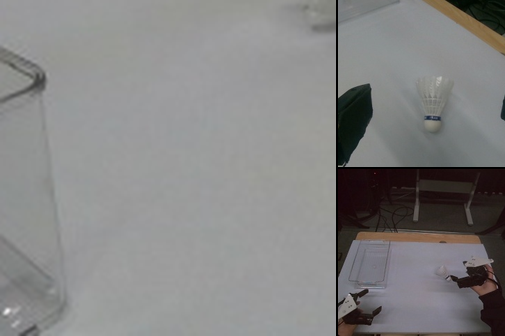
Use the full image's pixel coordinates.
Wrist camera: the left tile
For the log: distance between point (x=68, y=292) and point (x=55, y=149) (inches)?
3.5 inches
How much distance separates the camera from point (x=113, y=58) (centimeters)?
36.7 centimeters
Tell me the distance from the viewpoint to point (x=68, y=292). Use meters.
0.214 meters
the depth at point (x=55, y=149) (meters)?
0.288 meters
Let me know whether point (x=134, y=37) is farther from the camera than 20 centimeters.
yes
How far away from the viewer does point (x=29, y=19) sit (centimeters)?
41.8 centimeters
